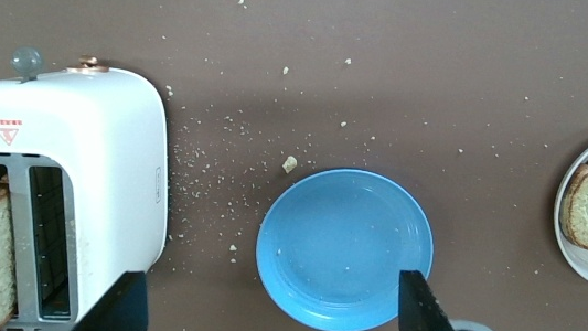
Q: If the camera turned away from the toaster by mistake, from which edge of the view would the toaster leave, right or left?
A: Left.
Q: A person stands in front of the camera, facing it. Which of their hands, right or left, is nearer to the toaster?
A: Right.
